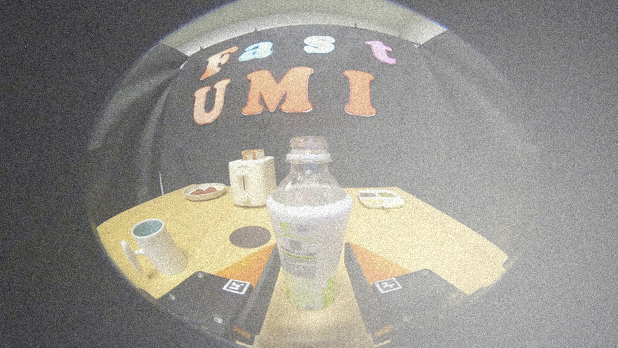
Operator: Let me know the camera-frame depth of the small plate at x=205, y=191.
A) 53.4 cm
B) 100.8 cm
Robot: A)
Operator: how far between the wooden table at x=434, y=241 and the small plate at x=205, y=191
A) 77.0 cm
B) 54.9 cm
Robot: A)
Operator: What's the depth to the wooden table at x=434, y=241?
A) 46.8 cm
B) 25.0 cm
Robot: B)
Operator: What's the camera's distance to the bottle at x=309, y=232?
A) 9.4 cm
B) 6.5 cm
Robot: A)
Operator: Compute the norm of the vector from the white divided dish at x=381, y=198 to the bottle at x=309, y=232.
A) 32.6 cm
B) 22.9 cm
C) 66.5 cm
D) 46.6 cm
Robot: D)
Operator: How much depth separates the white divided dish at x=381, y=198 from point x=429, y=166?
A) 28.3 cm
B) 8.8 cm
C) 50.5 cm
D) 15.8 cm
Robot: D)
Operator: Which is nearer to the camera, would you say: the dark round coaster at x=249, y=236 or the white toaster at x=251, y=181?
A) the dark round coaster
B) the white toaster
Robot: A)
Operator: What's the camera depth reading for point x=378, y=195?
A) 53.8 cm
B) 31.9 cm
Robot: A)
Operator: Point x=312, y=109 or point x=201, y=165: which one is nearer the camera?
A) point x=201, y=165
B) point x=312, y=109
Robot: B)
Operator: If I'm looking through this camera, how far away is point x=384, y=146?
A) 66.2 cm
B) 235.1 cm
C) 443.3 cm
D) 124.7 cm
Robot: A)
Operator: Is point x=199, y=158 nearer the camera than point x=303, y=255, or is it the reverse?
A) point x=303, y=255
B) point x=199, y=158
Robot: A)
